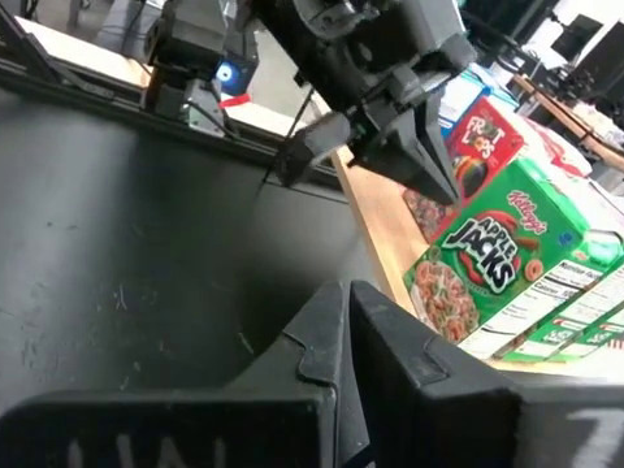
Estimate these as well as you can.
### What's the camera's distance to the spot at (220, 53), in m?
It's 0.520 m away.

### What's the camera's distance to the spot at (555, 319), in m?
It's 0.273 m away.

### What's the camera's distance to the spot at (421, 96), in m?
It's 0.295 m away.

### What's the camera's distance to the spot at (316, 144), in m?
It's 0.246 m away.

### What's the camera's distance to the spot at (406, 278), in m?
It's 0.324 m away.

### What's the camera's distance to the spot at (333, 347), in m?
It's 0.070 m away.

